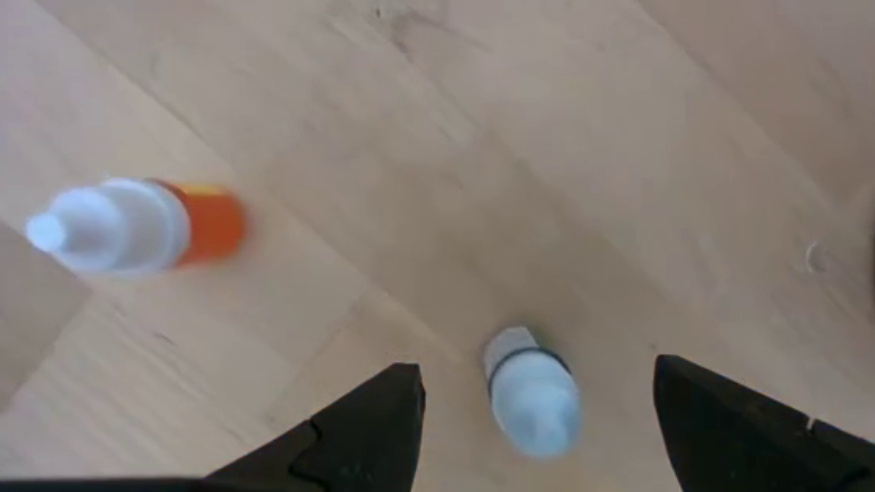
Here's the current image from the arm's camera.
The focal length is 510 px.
[request] From the camera, how far is the small food coloring bottle located at (530,393) (cm)?
[reply] Seen from the camera, the small food coloring bottle located at (530,393) lies at a depth of 9.2 centimeters.
[request] What's the distance between the gripper's fingertips and the orange bottle located at (128,225) (cm)?
[reply] From the end effector fingertips to the orange bottle located at (128,225) it is 8.1 centimeters.
[request] By how much, and which way, is the small food coloring bottle located at (530,393) off to the side of the gripper (cm)?
[reply] The sideways correction needed to align the end effector with the small food coloring bottle located at (530,393) is 0.3 centimeters to the left.
